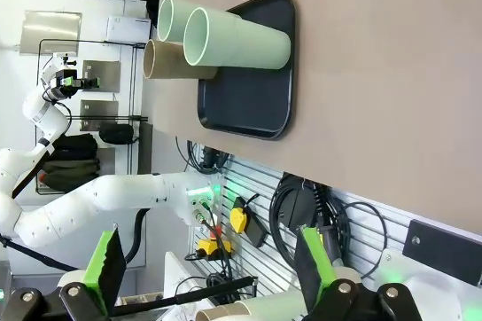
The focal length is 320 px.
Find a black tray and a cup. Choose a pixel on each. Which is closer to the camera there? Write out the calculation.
Black tray: pixel (245, 102), depth ~ 61.7 cm
Cup: pixel (220, 38), depth ~ 42.4 cm
Compare the depths: 42.4 < 61.7
Closer to the camera: cup
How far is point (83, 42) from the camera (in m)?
3.862
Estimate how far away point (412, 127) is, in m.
0.309
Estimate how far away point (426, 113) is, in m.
0.290
